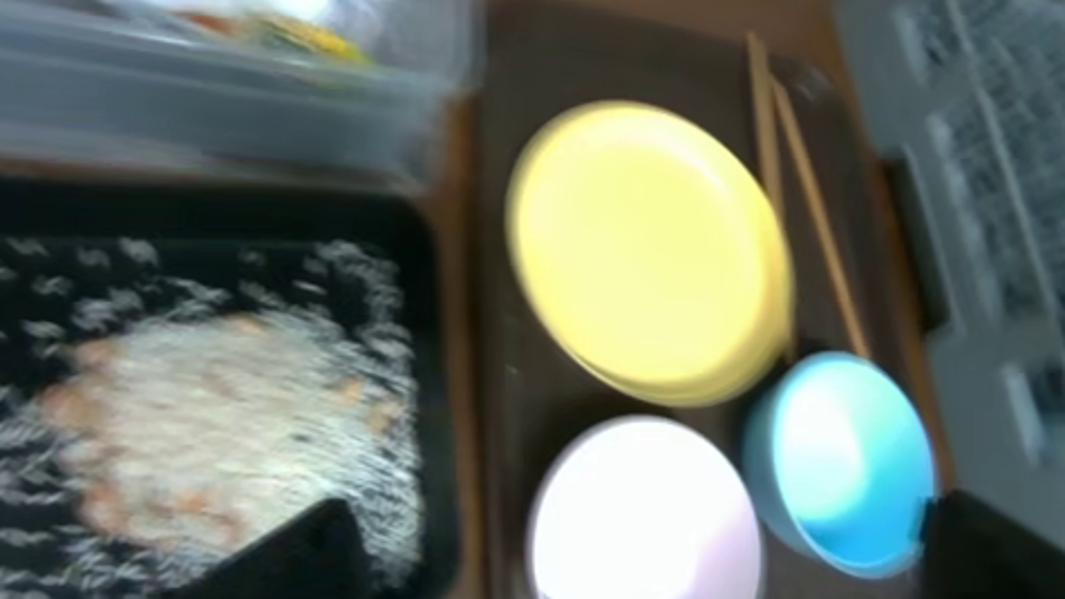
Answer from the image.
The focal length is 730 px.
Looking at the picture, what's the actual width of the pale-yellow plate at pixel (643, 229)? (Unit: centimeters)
Close to 19.2 cm.
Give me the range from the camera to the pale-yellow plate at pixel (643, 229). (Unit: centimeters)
Estimated at 44.7 cm.
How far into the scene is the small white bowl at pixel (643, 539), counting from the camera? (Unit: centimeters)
It's 37.1 cm away.
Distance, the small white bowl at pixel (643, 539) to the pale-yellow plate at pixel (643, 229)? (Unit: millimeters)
181 mm
